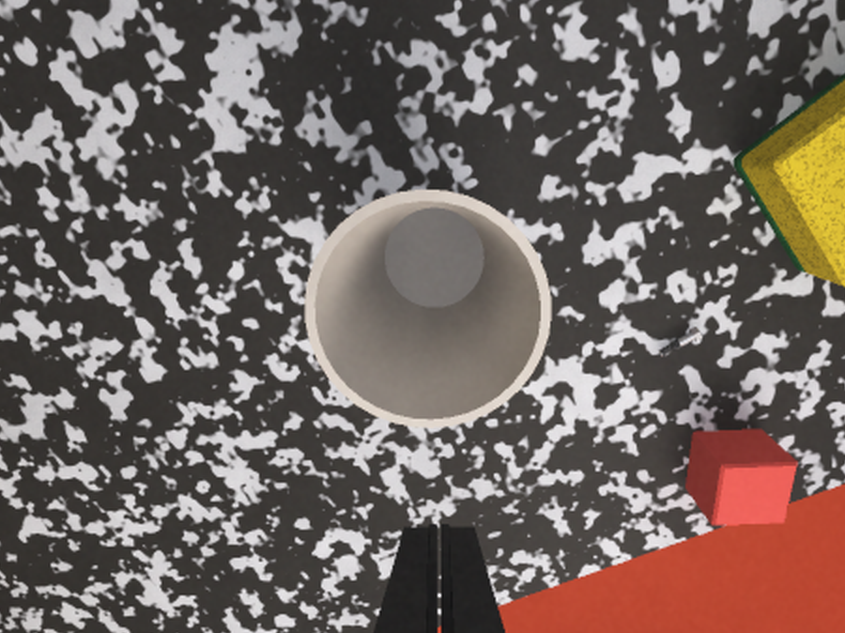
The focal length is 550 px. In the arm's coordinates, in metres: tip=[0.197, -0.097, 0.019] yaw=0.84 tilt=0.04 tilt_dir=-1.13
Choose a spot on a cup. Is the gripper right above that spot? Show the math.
Cup: at (427, 308)
Spot straight below the gripper: (441, 420)
Gap right in the picture ≈ -0.007 m
Gap up in the picture ≈ 0.011 m
Picture right, in the arm's axes = (cos(yaw), sin(yaw)) = (cos(0.84), sin(0.84)) = (0.667, 0.745)
Picture up, in the arm's axes = (-sin(yaw), cos(yaw)) = (-0.745, 0.667)
Move = gap right * picture right + gap up * picture up = -0.007 * (0.667, 0.745) + 0.011 * (-0.745, 0.667) = (-0.013, 0.002) m
New position = tip + move = (0.197, -0.097) + (-0.013, 0.002) = (0.184, -0.095) m
Length of the move = sqrt((-0.013)^2 + 0.002^2) = 0.013 m
Lined up (within 0.02 m)? 0.013 < 0.02, so yes
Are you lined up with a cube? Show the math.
Cube: at (740, 478)
Spot straight below the gripper: (441, 420)
Gap right in the picture ≈ 0.135 m
Gap up in the picture ≈ -0.061 m
Picture right, in the arm's axes = (cos(yaw), sin(yaw)) = (cos(0.84), sin(0.84)) = (0.667, 0.745)
Picture up, in the arm's axes = (-sin(yaw), cos(yaw)) = (-0.745, 0.667)
Move = gap right * picture right + gap up * picture up = 0.135 * (0.667, 0.745) + (-0.061) * (-0.745, 0.667) = (0.135, 0.060) m
New position = tip + move = (0.197, -0.097) + (0.135, 0.060) = (0.332, -0.037) m
Length of the move = sqrt(0.135^2 + 0.060^2) = 0.148 m
Lined up (within 0.02 m)? 0.148 >= 0.02, so no
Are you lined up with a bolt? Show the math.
Bolt: at (680, 342)
Spot straight below the gripper: (441, 420)
Gap right in the picture ≈ 0.112 m
Gap up in the picture ≈ -0.006 m (as if seen from straight overhead; perspective puts the point's pixel above the landing spot)
Picture right, in the arm's axes = (cos(yaw), sin(yaw)) = (cos(0.84), sin(0.84)) = (0.667, 0.745)
Picture up, in the arm's axes = (-sin(yaw), cos(yaw)) = (-0.745, 0.667)
Move = gap right * picture right + gap up * picture up = 0.112 * (0.667, 0.745) + (-0.006) * (-0.745, 0.667) = (0.079, 0.079) m
New position = tip + move = (0.197, -0.097) + (0.079, 0.079) = (0.276, -0.018) m
Length of the move = sqrt(0.079^2 + 0.079^2) = 0.112 m
Lined up (within 0.02 m)? 0.112 >= 0.02, so no
